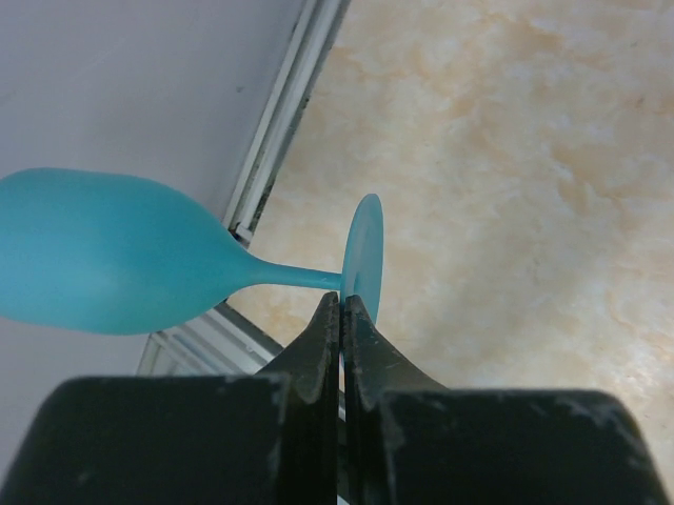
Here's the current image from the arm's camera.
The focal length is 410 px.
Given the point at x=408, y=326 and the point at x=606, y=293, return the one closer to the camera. The point at x=606, y=293.
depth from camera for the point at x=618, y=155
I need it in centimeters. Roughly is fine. 26 centimetres.
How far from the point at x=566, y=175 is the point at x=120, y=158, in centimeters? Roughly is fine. 32 centimetres.
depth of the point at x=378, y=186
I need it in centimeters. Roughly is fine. 33 centimetres.
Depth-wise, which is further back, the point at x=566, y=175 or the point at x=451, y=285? The point at x=451, y=285.
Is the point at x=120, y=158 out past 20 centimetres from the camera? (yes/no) Yes.
